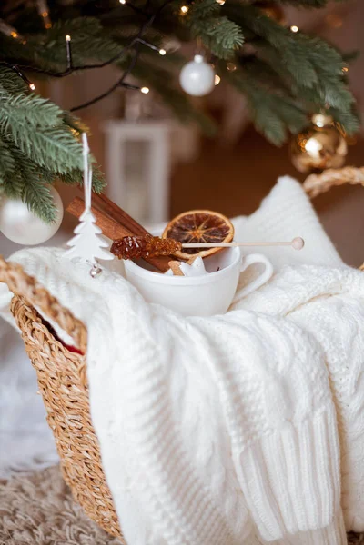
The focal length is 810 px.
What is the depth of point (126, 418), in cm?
56.7
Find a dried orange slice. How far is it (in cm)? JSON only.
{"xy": [199, 231], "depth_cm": 70.9}
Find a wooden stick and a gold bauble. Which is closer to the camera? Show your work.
Wooden stick: pixel (292, 243), depth ≈ 66.9 cm
Gold bauble: pixel (318, 146), depth ≈ 90.0 cm
Comparison: 66.9 < 90.0
Answer: wooden stick
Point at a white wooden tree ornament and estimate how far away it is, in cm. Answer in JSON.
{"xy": [87, 225], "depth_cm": 62.3}
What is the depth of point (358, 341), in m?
0.648
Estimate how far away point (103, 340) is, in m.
0.575
